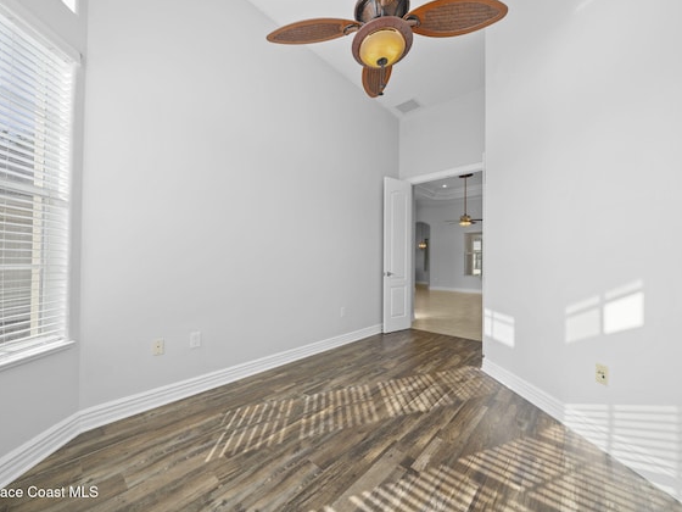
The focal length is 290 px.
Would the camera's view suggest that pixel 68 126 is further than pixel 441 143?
No

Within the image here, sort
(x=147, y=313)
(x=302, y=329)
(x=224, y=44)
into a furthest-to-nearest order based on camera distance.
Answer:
(x=302, y=329), (x=224, y=44), (x=147, y=313)

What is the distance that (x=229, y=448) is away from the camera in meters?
1.60

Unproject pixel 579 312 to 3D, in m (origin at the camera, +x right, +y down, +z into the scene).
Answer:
(1.50, 0.36, 1.96)

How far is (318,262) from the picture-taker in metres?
3.39

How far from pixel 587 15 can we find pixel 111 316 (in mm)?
3576

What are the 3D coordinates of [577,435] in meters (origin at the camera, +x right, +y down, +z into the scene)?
(1.42, 1.09, 1.87)

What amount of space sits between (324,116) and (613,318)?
3195mm

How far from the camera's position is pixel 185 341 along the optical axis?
2.19 metres

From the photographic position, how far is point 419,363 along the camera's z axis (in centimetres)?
305

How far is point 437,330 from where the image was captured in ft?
14.9

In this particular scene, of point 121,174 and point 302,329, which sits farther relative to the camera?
point 302,329

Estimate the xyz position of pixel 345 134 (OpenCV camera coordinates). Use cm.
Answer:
(4, -157, 378)

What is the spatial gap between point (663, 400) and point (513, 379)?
1.06 metres

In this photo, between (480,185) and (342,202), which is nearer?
(342,202)

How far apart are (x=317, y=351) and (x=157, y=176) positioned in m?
2.36

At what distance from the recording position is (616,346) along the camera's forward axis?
1723mm

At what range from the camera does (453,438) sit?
5.84ft

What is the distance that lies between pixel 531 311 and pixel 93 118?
11.0ft

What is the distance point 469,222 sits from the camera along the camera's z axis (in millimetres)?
8598

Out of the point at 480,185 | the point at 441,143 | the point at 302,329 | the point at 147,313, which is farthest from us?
the point at 480,185

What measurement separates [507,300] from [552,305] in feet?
1.60

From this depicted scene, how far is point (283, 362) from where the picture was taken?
2.93 metres
